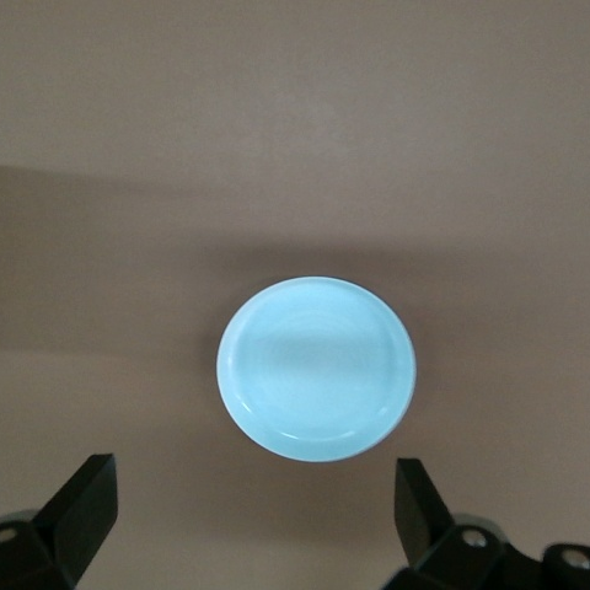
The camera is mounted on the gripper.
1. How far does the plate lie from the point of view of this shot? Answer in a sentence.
The camera is 46.4 cm from the plate.
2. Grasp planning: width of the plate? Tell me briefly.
Roughly 18.7 cm.
